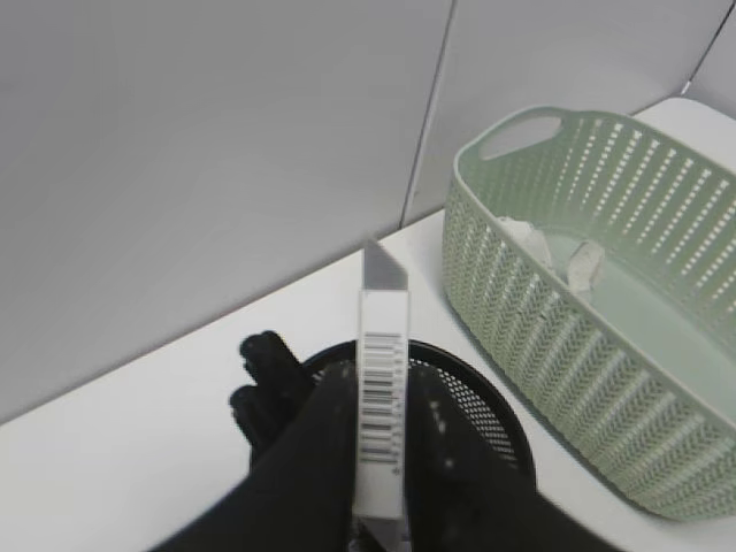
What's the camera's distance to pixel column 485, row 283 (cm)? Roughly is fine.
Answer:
about 28 cm
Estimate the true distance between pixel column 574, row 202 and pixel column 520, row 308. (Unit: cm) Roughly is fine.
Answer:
about 15 cm
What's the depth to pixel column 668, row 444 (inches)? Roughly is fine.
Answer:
about 9 in
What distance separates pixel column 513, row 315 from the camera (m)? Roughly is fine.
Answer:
about 0.27 m
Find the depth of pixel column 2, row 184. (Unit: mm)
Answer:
about 192 mm
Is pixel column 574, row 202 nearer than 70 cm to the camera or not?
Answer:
yes
